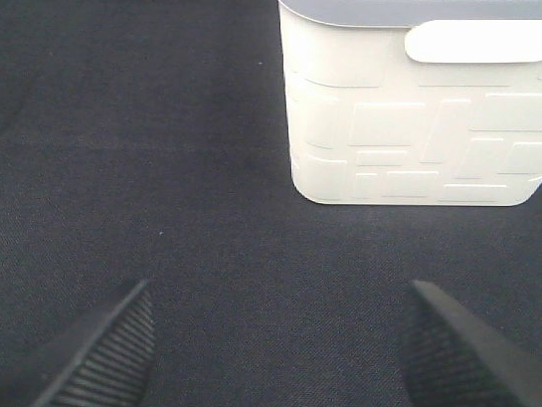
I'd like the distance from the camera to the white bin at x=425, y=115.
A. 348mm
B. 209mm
A. 348mm

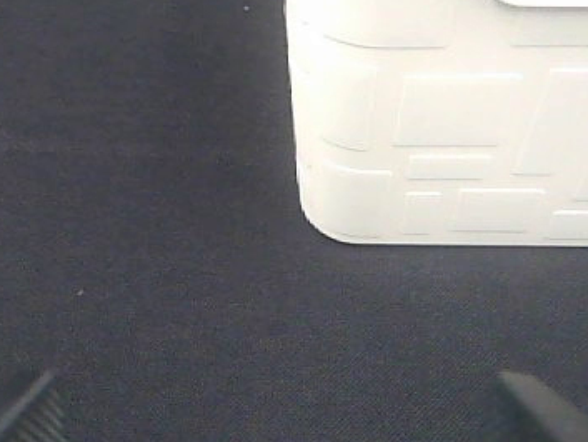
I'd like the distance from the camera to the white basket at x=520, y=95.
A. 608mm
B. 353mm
B. 353mm

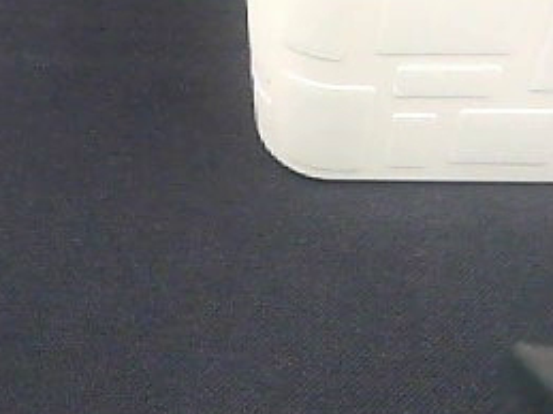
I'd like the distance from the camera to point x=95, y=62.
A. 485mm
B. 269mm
A. 485mm

